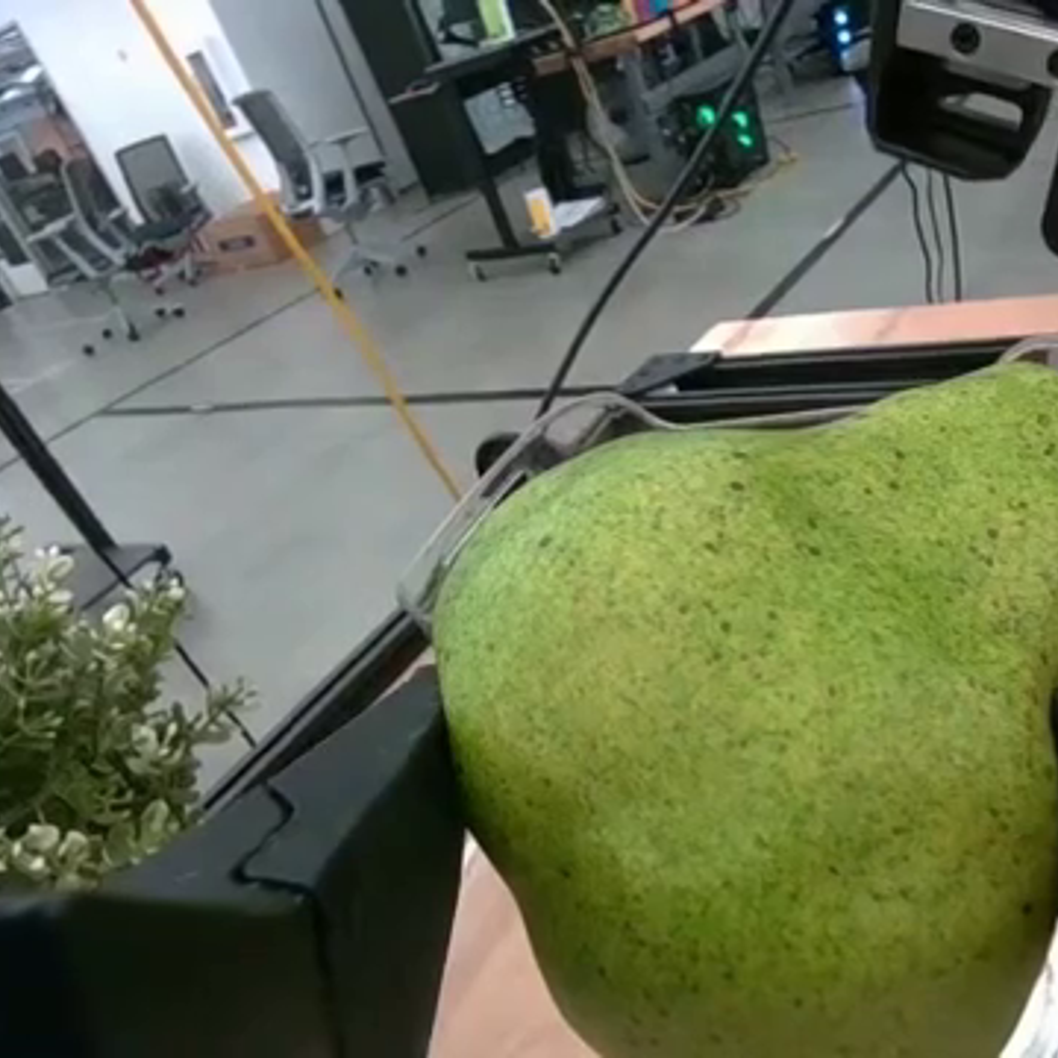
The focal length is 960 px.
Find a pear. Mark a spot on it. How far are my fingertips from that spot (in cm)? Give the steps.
Where the fingertips would meet: at (763, 704), depth ~ 11.0 cm
Pear: at (789, 733), depth ~ 8.4 cm
Forward = object depth - fingertip depth = 8.4 - 11.0 = -2.6 cm
Right of the fingertips ~ 0.0 cm
Down from the fingertips ~ -0.2 cm
Straight-line distance = sqrt(forward**2 + right**2 + down**2) = sqrt((-2.6)**2 + 0.0**2 + (-0.2)**2) = 2.6 cm
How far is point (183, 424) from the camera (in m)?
4.18
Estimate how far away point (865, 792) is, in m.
0.08
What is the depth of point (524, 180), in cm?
501.7
